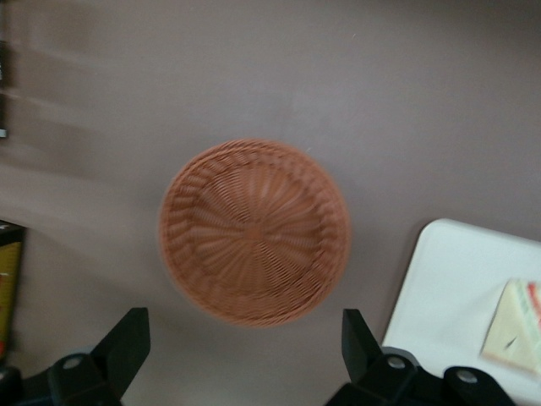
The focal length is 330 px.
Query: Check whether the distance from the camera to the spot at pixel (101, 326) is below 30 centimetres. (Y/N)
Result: N.
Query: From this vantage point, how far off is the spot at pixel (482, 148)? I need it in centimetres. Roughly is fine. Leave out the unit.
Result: 51
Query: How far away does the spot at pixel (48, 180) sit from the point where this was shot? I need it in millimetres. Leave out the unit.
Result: 562
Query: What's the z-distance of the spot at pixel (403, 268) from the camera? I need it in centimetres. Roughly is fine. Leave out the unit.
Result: 54
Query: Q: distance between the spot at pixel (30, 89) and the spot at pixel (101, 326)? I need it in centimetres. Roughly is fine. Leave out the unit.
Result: 43
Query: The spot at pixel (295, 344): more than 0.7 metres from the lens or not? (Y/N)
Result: N.
